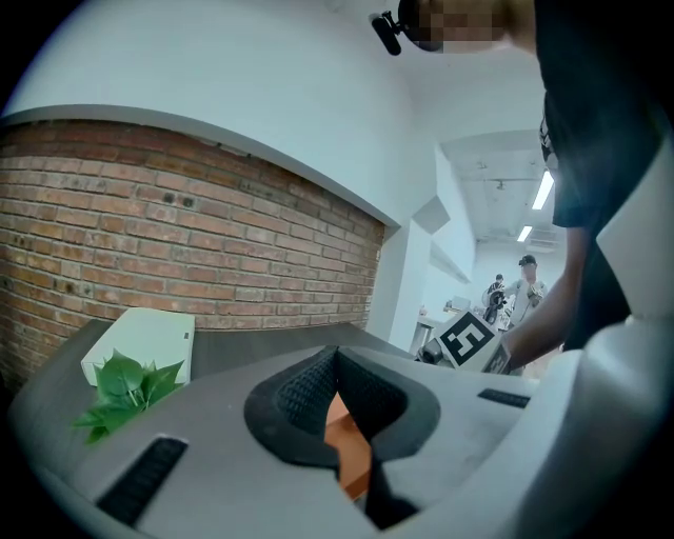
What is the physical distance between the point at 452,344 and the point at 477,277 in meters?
5.235

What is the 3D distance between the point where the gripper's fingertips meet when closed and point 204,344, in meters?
0.561

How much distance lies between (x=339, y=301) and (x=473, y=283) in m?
4.822

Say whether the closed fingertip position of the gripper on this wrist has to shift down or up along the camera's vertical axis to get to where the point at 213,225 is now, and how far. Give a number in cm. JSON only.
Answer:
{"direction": "up", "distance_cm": 21.0}

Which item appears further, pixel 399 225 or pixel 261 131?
pixel 399 225

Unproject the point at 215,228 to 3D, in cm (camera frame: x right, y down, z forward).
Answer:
(-43.5, -14.7, 47.9)

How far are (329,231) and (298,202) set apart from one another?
214 mm

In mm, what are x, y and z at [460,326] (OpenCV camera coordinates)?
(157, 73, 167)

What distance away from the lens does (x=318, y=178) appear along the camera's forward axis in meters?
0.616

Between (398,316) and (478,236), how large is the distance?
512.8 cm

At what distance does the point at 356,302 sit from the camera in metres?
1.021

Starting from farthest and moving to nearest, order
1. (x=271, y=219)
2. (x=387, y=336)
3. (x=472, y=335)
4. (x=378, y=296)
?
1. (x=378, y=296)
2. (x=387, y=336)
3. (x=271, y=219)
4. (x=472, y=335)

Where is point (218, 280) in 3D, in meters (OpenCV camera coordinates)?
(-0.436, 0.039, 0.506)

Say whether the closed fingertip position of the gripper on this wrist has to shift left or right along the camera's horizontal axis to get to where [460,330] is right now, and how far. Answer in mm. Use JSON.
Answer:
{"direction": "right", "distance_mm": 148}

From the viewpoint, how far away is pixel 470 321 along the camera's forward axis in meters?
0.159

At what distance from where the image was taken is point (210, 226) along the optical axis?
1.528 ft

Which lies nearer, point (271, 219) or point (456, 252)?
point (271, 219)

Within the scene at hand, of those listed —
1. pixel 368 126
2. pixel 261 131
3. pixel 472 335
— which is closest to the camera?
pixel 472 335

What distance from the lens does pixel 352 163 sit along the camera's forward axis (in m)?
0.665

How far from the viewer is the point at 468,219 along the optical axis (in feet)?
9.325

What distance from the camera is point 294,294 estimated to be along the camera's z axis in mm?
723

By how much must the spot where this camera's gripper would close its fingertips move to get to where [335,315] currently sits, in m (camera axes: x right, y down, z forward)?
(-0.018, 0.214, 0.803)

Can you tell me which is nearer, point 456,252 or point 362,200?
point 362,200

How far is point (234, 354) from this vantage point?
0.418 meters

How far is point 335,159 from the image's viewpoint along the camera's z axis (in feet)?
1.987

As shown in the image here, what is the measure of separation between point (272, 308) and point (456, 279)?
4.038 m

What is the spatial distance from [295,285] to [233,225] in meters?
0.366
